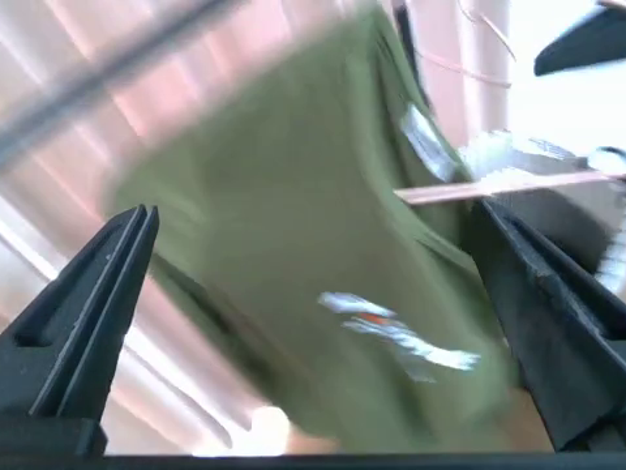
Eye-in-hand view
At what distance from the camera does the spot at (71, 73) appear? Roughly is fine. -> Looks like 0.57 m.
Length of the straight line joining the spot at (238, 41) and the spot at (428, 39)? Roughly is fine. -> They're about 0.50 m apart.
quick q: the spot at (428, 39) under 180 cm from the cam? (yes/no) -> Yes
